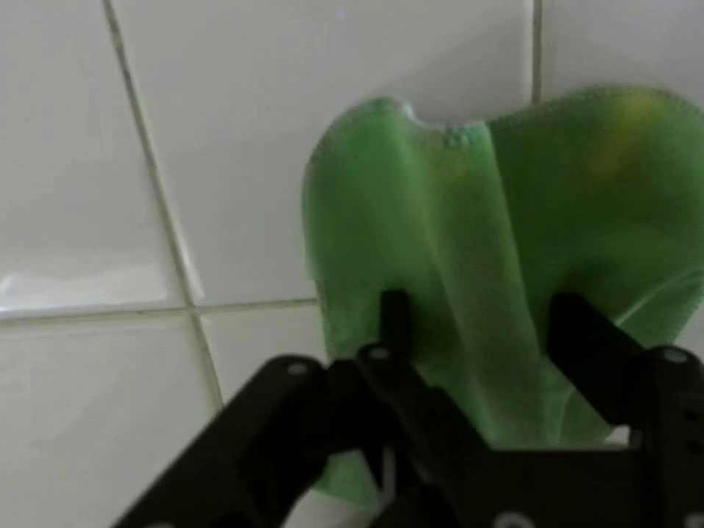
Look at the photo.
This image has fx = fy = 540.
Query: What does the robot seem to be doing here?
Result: Wiping tiles or handling a cloth
Query: Who is nearer to the camera, the cloth at pixel (616, 182) or the point at (108, 410)?
Result: The closer one is the cloth at pixel (616, 182).
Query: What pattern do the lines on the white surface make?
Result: A grid of tile joints
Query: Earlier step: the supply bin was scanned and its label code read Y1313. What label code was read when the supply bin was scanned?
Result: Y1313
Query: How far does the point at (34, 310) lie from the point of view of this shot?
Result: Somewhere near 18.8 centimetres.
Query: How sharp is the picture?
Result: Somewhat blurry
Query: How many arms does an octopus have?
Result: Eight
Query: Along the viewing direction, how far away is the point at (101, 458)?
Result: Its depth is about 21.5 centimetres.
